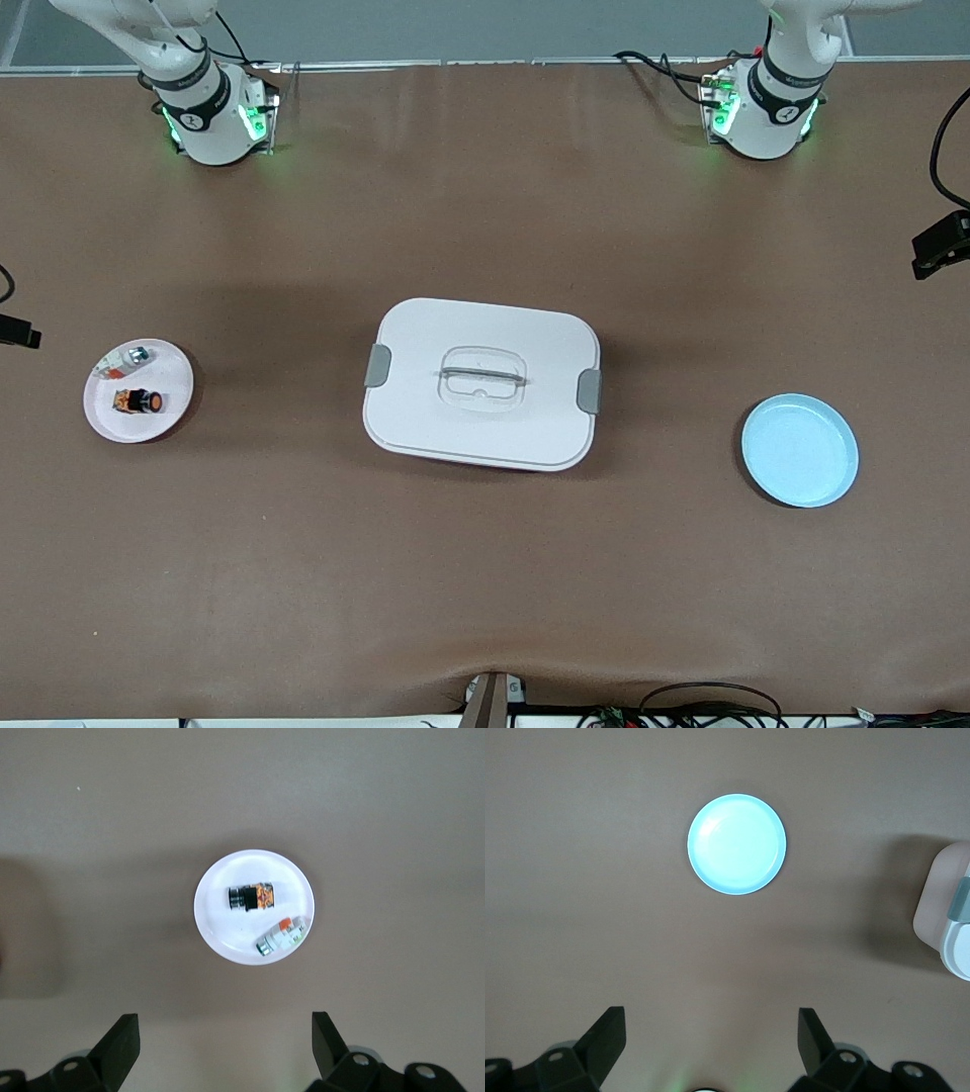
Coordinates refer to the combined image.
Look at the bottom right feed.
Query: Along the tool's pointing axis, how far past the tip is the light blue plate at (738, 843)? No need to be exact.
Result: 41cm
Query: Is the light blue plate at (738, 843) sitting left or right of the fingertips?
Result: Right
